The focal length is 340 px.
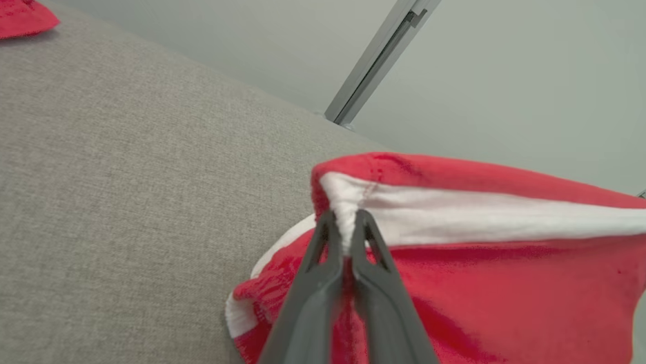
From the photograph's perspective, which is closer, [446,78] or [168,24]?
[168,24]

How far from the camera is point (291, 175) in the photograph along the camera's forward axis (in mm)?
258

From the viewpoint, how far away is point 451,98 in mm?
706

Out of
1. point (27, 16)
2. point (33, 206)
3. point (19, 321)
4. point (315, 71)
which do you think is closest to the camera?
point (19, 321)

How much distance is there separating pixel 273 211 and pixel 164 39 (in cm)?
46.9

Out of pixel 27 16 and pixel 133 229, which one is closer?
pixel 133 229

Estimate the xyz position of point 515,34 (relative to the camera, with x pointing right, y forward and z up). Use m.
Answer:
(0.371, 0.617, 0.285)

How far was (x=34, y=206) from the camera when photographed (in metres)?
0.150

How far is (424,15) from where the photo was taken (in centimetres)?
58.4

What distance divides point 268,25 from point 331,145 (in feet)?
1.078

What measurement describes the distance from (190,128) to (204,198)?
0.211 ft

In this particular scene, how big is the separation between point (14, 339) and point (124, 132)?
0.388 feet

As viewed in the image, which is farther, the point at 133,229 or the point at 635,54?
the point at 635,54

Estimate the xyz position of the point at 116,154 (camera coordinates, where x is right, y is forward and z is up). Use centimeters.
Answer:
(-10.9, 18.9, 1.5)

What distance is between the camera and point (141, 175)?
0.188 metres

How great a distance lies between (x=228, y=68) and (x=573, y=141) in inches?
33.04

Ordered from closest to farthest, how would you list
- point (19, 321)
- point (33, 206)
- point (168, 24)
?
point (19, 321), point (33, 206), point (168, 24)

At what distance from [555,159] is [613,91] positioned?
0.212 m

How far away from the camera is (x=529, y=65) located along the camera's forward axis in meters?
0.665

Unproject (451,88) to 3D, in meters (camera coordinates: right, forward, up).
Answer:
(0.268, 0.689, 0.196)

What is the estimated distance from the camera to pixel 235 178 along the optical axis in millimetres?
223

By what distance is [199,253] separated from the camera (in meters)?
0.173

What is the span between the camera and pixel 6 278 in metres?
0.128
